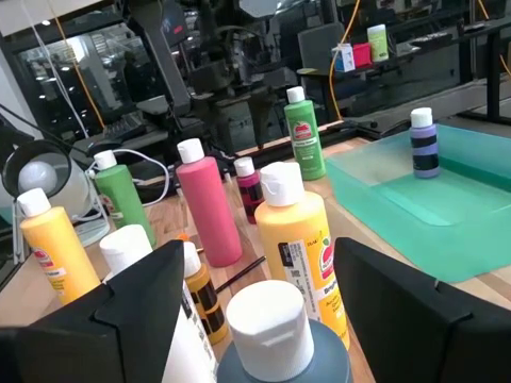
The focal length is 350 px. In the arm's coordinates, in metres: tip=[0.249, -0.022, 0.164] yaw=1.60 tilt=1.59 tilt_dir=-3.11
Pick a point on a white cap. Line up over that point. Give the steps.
White cap: at (266, 317)
Where the gripper would land: (289, 329)
Error right in the image ≈ -0.007 m
Error up in the image ≈ 0.004 m
Image right, in the arm's axes = (cos(yaw), sin(yaw)) = (cos(1.60), sin(1.60)) = (-0.029, 1.000)
Image up, in the arm's axes = (-sin(yaw), cos(yaw)) = (-1.000, -0.029)
Move = error right · image right + error up · image up = -0.007 · (-0.029, 1.000) + 0.004 · (-1.000, -0.029) = (-0.004, -0.007) m
Goal = tip + move = (0.249, -0.022) + (-0.004, -0.007) = (0.245, -0.029) m
Distance to move = √((-0.004)² + (-0.007)²) = 0.008 m
Lined up already (within 0.02 m)? 0.008 < 0.02, so yes
